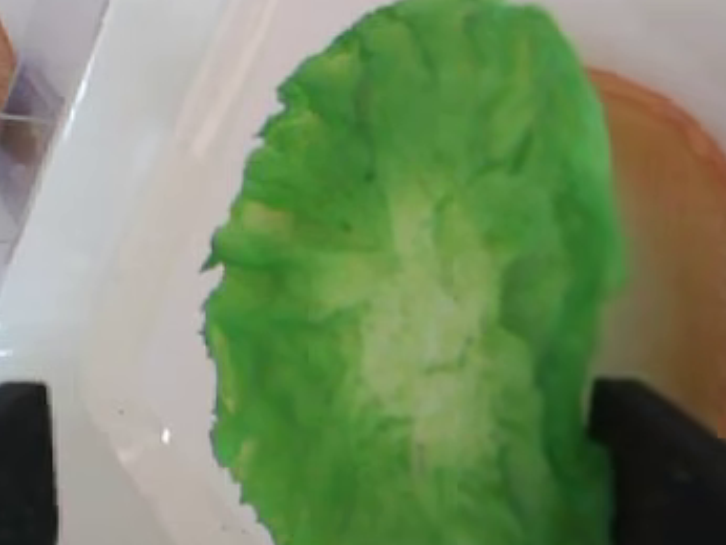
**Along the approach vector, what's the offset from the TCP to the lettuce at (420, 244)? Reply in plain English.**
The fingertips would draw even with the lettuce at (420, 244) after a forward move of 1.9 centimetres.

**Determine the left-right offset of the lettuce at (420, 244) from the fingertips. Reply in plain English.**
The side offset from the fingertips to the lettuce at (420, 244) works out to 1.4 centimetres to the right.

